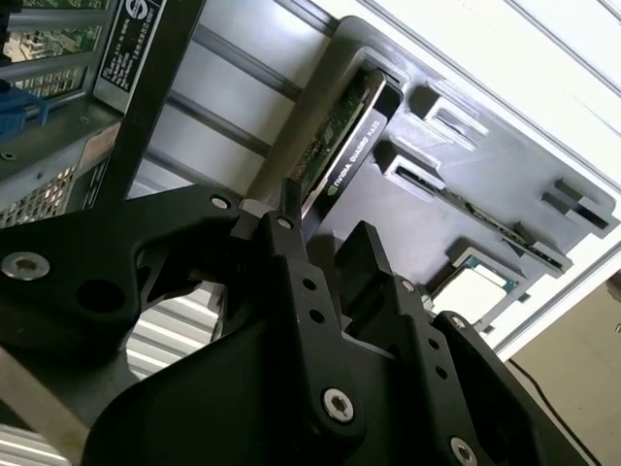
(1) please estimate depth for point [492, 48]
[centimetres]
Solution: 21.0 centimetres
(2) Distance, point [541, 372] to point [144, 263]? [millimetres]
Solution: 1853 millimetres
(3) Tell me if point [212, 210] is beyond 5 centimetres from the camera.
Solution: yes
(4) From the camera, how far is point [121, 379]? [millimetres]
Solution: 65 millimetres
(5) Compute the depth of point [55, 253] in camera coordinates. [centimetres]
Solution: 6.7 centimetres
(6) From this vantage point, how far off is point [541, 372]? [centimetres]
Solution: 154.8 centimetres
